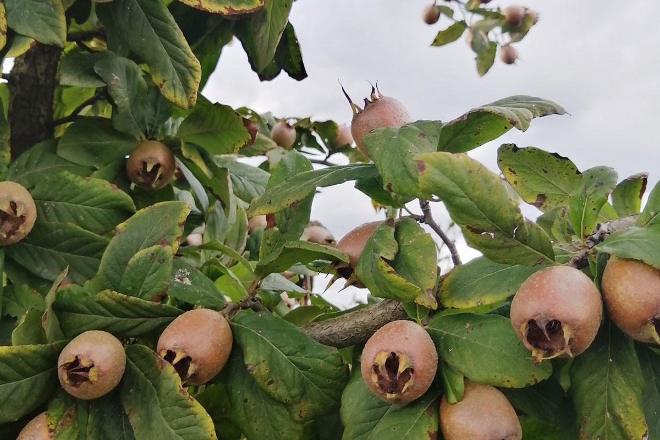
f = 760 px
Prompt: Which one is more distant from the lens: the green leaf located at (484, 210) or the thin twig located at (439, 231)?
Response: The thin twig, by depth.

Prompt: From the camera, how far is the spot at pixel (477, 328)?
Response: The depth is 15.2 inches.

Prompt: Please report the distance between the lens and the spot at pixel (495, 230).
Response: The camera is 14.1 inches from the spot at pixel (495, 230).

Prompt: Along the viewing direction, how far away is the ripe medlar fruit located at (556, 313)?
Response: Somewhere near 13.6 inches.

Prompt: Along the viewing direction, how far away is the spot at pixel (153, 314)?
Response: About 17.0 inches.

